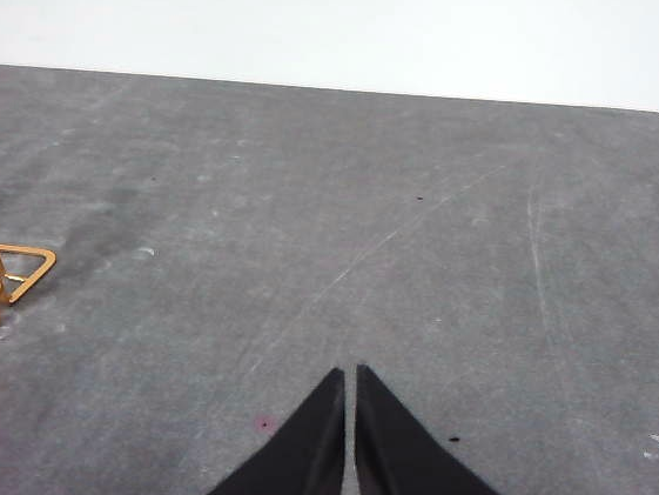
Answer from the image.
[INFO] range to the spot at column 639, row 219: 44 cm
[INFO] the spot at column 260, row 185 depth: 45 cm
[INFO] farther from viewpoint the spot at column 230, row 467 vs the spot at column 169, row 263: the spot at column 169, row 263
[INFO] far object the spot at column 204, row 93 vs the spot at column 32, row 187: the spot at column 204, row 93
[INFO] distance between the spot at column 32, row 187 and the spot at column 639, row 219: 49 cm
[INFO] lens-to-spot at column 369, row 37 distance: 64 cm
